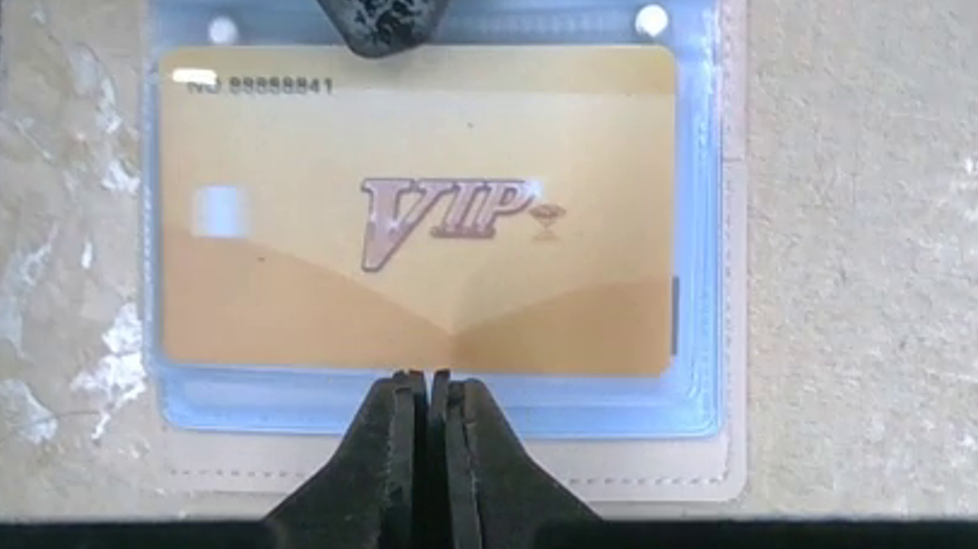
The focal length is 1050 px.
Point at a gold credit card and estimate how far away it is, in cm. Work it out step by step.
Pixel: (417, 201)
Opposite edges: (160, 210), (670, 210)
Size in the image = 670 - 160 = 510 px
Physical size: about 8.5 cm
Distance from the camera = focal length * physical size / size in the image = 1050 * 8.5 / 510 = 17.5 cm
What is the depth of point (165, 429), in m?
0.191
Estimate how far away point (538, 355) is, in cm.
17.3
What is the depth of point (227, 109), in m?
0.176
